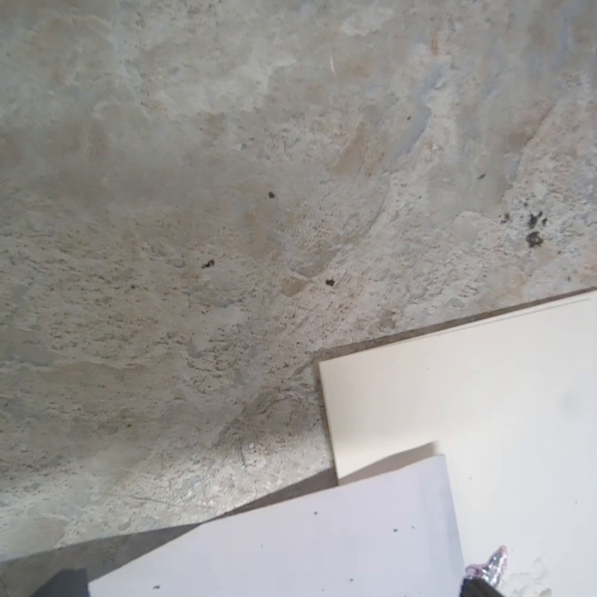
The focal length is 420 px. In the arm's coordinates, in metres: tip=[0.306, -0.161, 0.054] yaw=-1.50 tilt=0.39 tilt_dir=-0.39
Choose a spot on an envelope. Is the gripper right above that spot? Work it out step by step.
Envelope: pixel (536, 438)
Spot straight below the gripper: (243, 495)
Offset right in the picture ≈ 0.109 m
Offset up in the picture ≈ 0.012 m
Picture right, in the arm's axes = (cos(yaw), sin(yaw)) = (cos(-1.50), sin(-1.50)) = (0.071, -0.997)
Picture up, in the arm's axes = (-sin(yaw), cos(yaw)) = (0.997, 0.071)
Move = offset right · picture right + offset up · picture up = 0.109 · (0.071, -0.997) + 0.012 · (0.997, 0.071) = (0.020, -0.108) m
New position = tip + move = (0.306, -0.161) + (0.020, -0.108) = (0.326, -0.269) m
Distance to move = √(0.020² + (-0.108)²) = 0.110 m
Lined up (within 0.02 m)? 0.110 ≥ 0.02, so no
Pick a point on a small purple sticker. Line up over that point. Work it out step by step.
Small purple sticker: pixel (494, 564)
Spot straight below the gripper: (243, 495)
Offset right in the picture ≈ 0.096 m
Offset up in the picture ≈ -0.034 m
Picture right, in the arm's axes = (cos(yaw), sin(yaw)) = (cos(-1.50), sin(-1.50)) = (0.071, -0.997)
Picture up, in the arm's axes = (-sin(yaw), cos(yaw)) = (0.997, 0.071)
Move = offset right · picture right + offset up · picture up = 0.096 · (0.071, -0.997) + (-0.034) · (0.997, 0.071) = (-0.027, -0.098) m
New position = tip + move = (0.306, -0.161) + (-0.027, -0.098) = (0.279, -0.259) m
Distance to move = √((-0.027)² + (-0.098)²) = 0.102 m
Lined up before moving (within 0.02 m)? 0.102 ≥ 0.02, so no
